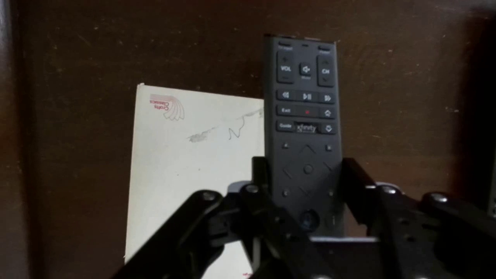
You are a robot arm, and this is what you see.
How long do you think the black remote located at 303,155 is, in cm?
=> 11.1 cm
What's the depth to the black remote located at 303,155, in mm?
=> 158 mm
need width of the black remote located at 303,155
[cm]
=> 4.4 cm
